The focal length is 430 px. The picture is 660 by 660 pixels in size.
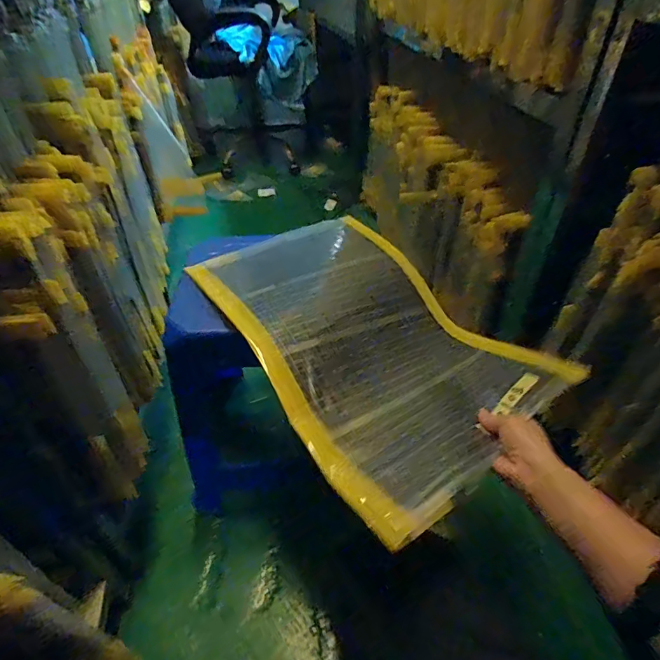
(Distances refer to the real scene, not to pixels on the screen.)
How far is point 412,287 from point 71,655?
641mm

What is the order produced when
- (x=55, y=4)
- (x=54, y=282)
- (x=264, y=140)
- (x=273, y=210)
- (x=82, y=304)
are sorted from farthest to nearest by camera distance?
(x=264, y=140)
(x=273, y=210)
(x=55, y=4)
(x=82, y=304)
(x=54, y=282)

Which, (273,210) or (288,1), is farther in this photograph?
(288,1)

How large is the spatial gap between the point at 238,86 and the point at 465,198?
1.678 metres

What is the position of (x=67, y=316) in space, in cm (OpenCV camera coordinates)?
(-32.2, -1.7, 52.8)

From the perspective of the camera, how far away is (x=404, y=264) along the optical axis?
0.755 meters

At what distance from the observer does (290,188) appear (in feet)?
6.583

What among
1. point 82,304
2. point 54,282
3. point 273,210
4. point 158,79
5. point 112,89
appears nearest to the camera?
point 54,282

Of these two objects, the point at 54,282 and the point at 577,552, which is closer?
the point at 577,552

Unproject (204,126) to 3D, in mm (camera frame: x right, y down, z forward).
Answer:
(-670, -1085, 2306)

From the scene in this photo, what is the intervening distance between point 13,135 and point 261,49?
1.486 m

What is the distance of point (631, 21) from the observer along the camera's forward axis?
1.701 ft

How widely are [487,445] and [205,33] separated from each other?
2180 mm

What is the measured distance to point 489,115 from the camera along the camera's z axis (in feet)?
2.722

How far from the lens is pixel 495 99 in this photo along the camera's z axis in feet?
2.600

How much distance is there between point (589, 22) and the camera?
57.1cm

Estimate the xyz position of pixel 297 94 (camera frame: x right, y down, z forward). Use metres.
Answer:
(-0.143, -1.053, 1.929)

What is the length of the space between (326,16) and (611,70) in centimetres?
190.2

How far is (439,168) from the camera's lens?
3.348ft

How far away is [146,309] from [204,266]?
0.213 metres

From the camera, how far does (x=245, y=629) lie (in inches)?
28.29

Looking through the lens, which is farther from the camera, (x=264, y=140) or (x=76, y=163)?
(x=264, y=140)

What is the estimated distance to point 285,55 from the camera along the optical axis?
1.802 meters
